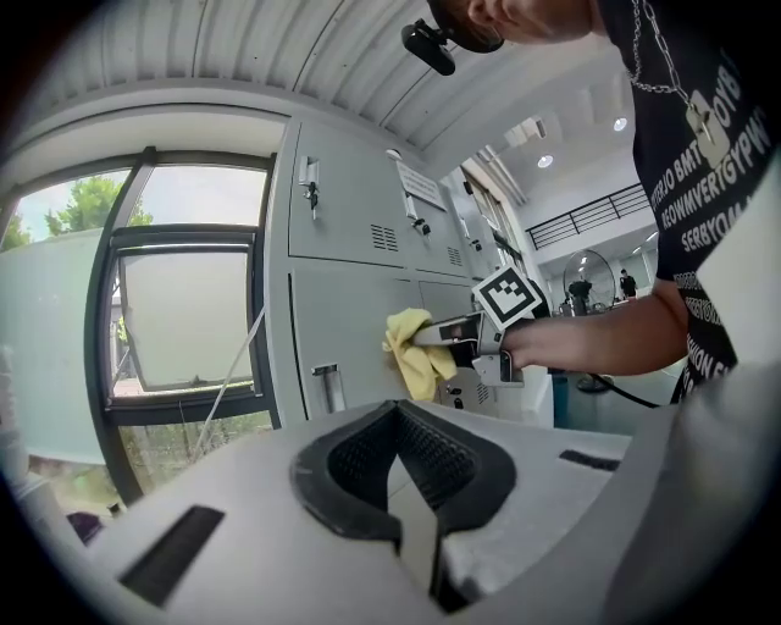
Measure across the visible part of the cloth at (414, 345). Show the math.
Real span ≈ 14.1 cm
Edges: (397, 313), (436, 388)
Span in the image = sqrt((436 - 397)^2 + (388 - 313)^2) = 85 px
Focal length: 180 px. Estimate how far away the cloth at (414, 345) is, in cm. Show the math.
Distance from the camera = focal length * real span / span in the image = 180 * 14.1 / 85 = 29.9 cm
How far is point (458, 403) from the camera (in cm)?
40.0
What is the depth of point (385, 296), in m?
0.371
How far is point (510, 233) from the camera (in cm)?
469.1
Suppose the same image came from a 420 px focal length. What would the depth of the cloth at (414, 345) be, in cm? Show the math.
Distance from the camera = focal length * real span / span in the image = 420 * 14.1 / 85 = 69.7 cm
